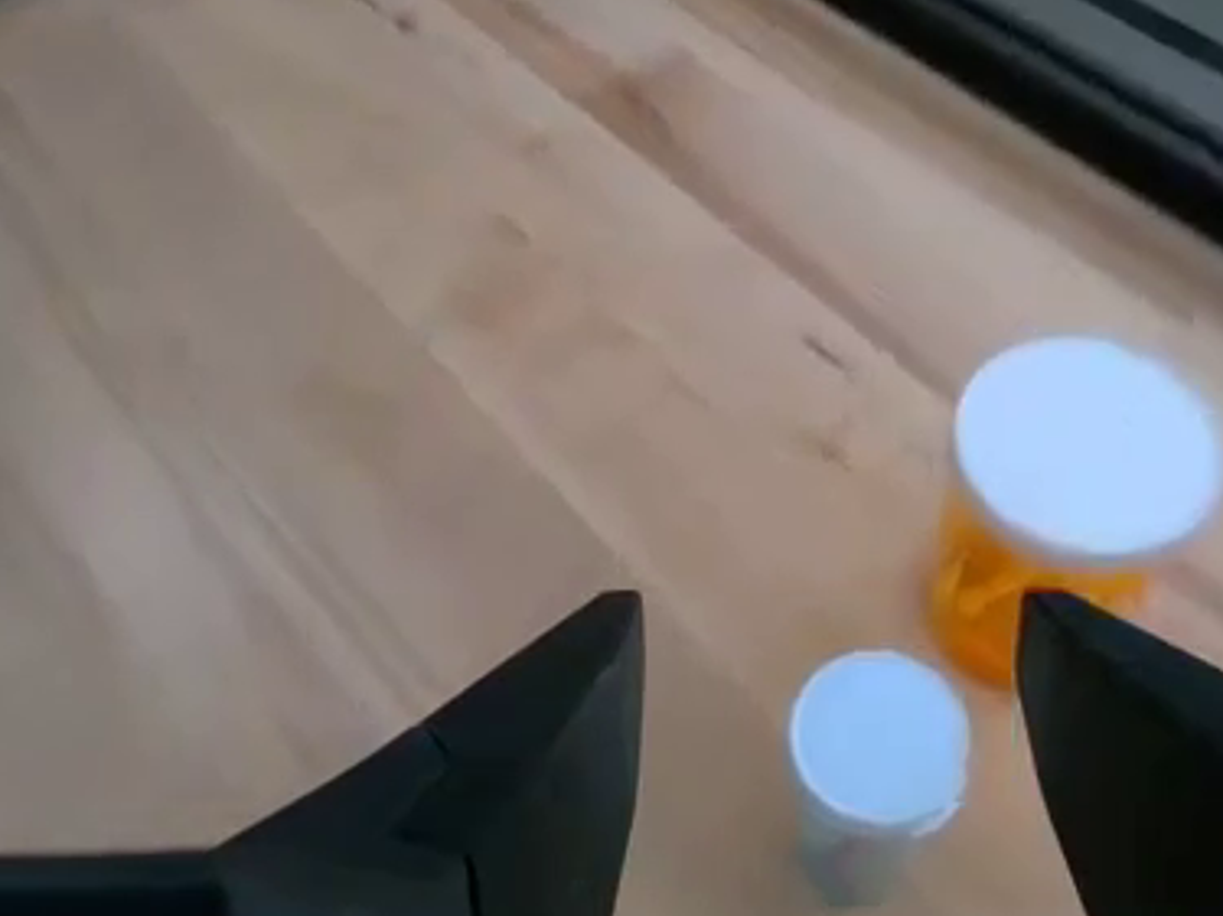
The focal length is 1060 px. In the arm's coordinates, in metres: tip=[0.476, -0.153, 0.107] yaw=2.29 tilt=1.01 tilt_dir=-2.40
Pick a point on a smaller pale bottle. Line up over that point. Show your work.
Smaller pale bottle: pixel (872, 770)
Where the gripper would land: (836, 794)
Offset right in the picture ~ 0.005 m
Offset up in the picture ~ 0.003 m
Picture right, in the arm's axes = (cos(yaw), sin(yaw)) = (cos(2.29), sin(2.29)) = (-0.659, 0.752)
Picture up, in the arm's axes = (-sin(yaw), cos(yaw)) = (-0.752, -0.659)
Move = offset right * picture right + offset up * picture up = 0.005 * (-0.659, 0.752) + 0.003 * (-0.752, -0.659) = (-0.006, 0.002) m
Goal = tip + move = (0.476, -0.153) + (-0.006, 0.002) = (0.470, -0.151) m
Length of the move = sqrt((-0.006)**2 + 0.002**2) = 0.006 m
Lined up before moving (within 0.02 m)? 0.006 < 0.02, so yes
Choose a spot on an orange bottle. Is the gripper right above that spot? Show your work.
Orange bottle: pixel (1077, 529)
Where the gripper would land: (836, 794)
Offset right in the picture ~ 0.040 m
Offset up in the picture ~ 0.039 m
Picture right, in the arm's axes = (cos(yaw), sin(yaw)) = (cos(2.29), sin(2.29)) = (-0.659, 0.752)
Picture up, in the arm's axes = (-sin(yaw), cos(yaw)) = (-0.752, -0.659)
Move = offset right * picture right + offset up * picture up = 0.040 * (-0.659, 0.752) + 0.039 * (-0.752, -0.659) = (-0.056, 0.004) m
Goal = tip + move = (0.476, -0.153) + (-0.056, 0.004) = (0.420, -0.149) m
Length of the move = sqrt((-0.056)**2 + 0.004**2) = 0.056 m
Lined up (within 0.02 m)? 0.056 >= 0.02, so no
